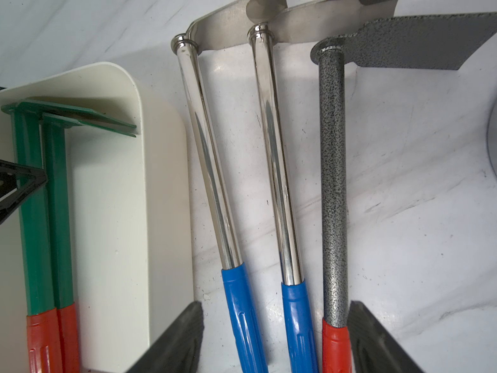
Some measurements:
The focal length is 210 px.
wrist view, how much up or down to line the jaws with the speckled grey hoe at [430, 41] (metres)?
0.110 metres up
How much more forward travel do the fingers need to be level with the blue grip at [241, 306] (metres)?
0.084 metres
Need the left-right offset of the blue grip at [241, 306] wrt the fingertips. Report lengths in metres.
0.037 metres left
How far away along the pointing direction is the speckled grey hoe at [430, 41] from the gripper fingertips (metres)?
0.130 metres
Check: the speckled grey hoe at [430, 41] lies to the left of the end effector?
No
